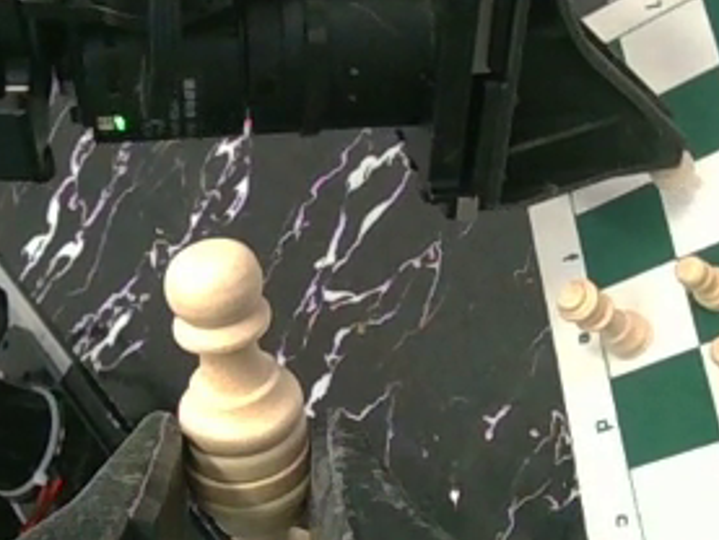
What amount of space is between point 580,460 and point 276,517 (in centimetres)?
30.5

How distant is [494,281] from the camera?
48.6 cm

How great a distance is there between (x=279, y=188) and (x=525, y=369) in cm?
20.0

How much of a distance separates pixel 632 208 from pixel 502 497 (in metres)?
0.12

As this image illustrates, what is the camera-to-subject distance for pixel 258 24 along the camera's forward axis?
0.33 metres

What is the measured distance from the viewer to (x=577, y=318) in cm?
40.1

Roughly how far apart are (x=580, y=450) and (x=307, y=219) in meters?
0.21

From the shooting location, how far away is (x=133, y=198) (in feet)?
2.25

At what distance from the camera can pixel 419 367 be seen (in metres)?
0.50

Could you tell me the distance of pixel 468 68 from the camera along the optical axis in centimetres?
33.6

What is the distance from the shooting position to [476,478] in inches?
17.94

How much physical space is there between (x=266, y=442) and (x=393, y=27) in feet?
0.74

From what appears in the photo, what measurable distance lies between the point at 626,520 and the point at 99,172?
44.2 centimetres

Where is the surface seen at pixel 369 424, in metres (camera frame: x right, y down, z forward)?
(0.004, 0.069, 0.503)

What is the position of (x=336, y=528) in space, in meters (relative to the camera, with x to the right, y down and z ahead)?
(-0.002, 0.023, 0.101)

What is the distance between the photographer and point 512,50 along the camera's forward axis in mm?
341

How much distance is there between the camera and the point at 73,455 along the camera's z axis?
24.80 inches

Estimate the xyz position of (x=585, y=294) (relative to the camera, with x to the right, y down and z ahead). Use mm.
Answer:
(78, 9, 398)
